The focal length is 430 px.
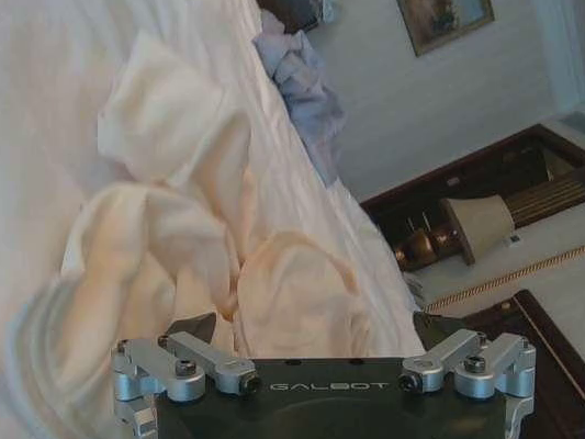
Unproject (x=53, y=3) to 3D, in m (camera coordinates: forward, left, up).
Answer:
(0.245, 0.136, 0.123)

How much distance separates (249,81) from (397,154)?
325.1cm

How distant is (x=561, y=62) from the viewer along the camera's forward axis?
3.37 metres

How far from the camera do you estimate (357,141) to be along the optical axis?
3.66 metres

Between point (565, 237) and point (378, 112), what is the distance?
1693mm

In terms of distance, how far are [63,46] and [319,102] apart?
80.4 cm

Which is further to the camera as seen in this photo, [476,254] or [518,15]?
[518,15]

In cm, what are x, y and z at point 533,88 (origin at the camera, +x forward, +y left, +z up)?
(346.8, -194.6, 105.8)

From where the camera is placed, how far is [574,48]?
329.1 centimetres

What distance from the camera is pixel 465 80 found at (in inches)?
135.09

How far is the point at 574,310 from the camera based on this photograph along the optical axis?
209.3cm

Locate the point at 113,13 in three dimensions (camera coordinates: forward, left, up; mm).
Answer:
(315, 131, 150)

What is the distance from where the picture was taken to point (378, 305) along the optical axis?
945mm

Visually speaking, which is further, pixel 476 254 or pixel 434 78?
pixel 434 78

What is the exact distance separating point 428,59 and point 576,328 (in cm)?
222.2

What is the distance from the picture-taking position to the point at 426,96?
3.48m

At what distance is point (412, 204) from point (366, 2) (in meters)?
1.65

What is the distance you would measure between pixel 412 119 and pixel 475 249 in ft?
4.93

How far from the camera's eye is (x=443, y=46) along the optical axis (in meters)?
3.30

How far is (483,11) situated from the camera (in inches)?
125.30

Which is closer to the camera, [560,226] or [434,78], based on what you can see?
[560,226]

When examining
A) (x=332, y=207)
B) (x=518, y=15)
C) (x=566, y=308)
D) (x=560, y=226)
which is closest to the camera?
(x=332, y=207)

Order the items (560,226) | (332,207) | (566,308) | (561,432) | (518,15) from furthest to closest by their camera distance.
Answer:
(518,15)
(560,226)
(566,308)
(561,432)
(332,207)
